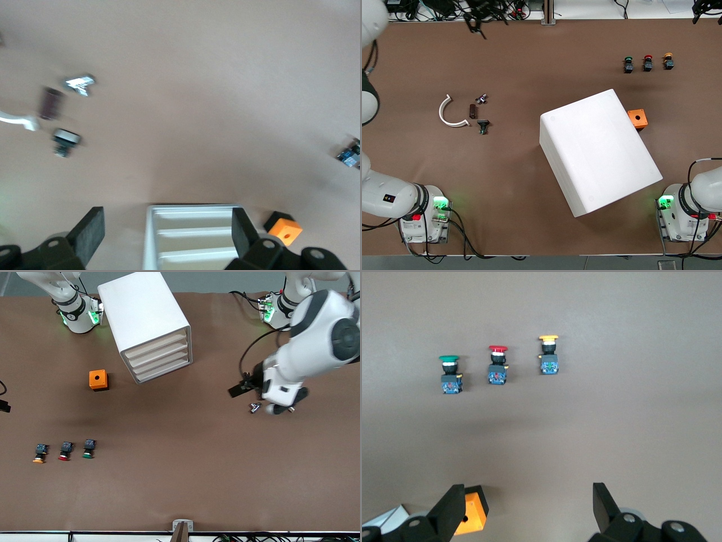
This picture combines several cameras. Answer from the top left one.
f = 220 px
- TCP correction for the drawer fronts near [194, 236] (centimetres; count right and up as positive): [4, -23]
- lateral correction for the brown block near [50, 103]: left
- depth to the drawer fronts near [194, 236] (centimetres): 57
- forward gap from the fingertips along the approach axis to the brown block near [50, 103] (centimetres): 29
